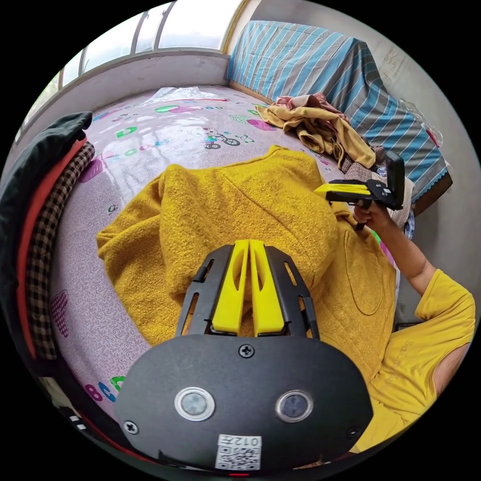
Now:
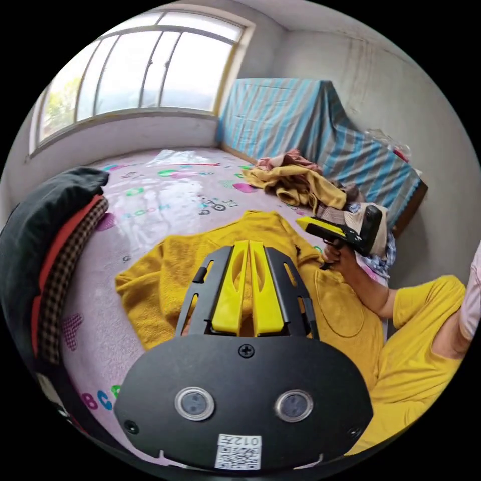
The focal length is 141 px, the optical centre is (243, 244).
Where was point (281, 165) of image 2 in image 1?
[305, 105]
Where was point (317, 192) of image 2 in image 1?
[345, 142]
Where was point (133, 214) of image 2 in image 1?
[123, 154]
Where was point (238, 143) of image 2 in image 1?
[252, 80]
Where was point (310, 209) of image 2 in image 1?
[335, 160]
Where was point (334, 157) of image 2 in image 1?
[364, 113]
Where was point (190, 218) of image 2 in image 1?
[195, 153]
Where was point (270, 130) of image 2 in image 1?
[291, 69]
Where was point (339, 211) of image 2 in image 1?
[367, 170]
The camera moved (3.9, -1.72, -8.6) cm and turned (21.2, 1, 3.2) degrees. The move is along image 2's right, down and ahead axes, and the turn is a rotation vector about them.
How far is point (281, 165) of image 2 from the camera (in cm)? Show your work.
Match in image 1: (305, 105)
Lens distortion: too large to triangulate
Estimated depth ~ 79.6 cm
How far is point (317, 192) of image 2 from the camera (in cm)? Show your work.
Match in image 1: (345, 142)
Lens distortion: too large to triangulate
Estimated depth ~ 71.8 cm
